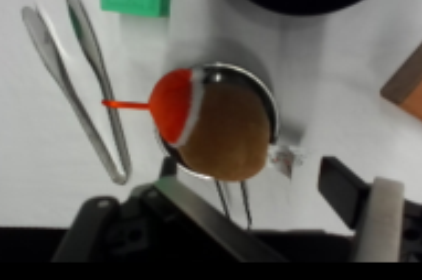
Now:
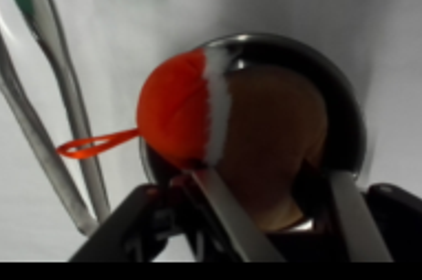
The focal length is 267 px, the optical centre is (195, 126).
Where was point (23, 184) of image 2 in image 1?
[73, 151]
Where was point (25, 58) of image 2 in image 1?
[76, 69]
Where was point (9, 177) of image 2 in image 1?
[64, 147]
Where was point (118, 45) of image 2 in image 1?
[136, 60]
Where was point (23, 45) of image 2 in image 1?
[74, 61]
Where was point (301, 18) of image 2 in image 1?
[249, 44]
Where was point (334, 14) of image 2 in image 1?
[269, 41]
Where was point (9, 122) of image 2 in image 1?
[65, 110]
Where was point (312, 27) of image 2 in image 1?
[256, 49]
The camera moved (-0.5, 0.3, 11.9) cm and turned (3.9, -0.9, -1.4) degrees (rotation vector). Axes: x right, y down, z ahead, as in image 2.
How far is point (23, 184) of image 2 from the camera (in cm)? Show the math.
In image 1: (73, 151)
Lens distortion: small
Corrected for the turn = (73, 151) rotated by (-3.9, 0.9, 1.4) degrees = (76, 166)
Parallax in x = 76 − 23 = 53 px
Pixels from centre = 76 − 195 = -119 px
Depth = (focal length × move right − pixels from centre × move ahead) / parallax = (267 × (-0.5) − (-119) × 11.9) / 53 = (-133.5 − (-1416.1)) / 53 = 1282.6 / 53 = 24.2 cm
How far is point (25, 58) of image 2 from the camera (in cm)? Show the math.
In image 1: (76, 69)
Lens distortion: small
Corrected for the turn = (76, 69) rotated by (-3.9, 0.9, 1.4) degrees = (84, 85)
Parallax in x = 84 − 25 = 59 px
Pixels from centre = 84 − 195 = -111 px
Depth = (focal length × move right − pixels from centre × move ahead) / parallax = (267 × (-0.5) − (-111) × 11.9) / 59 = (-133.5 − (-1320.9)) / 59 = 1187.4 / 59 = 20.1 cm
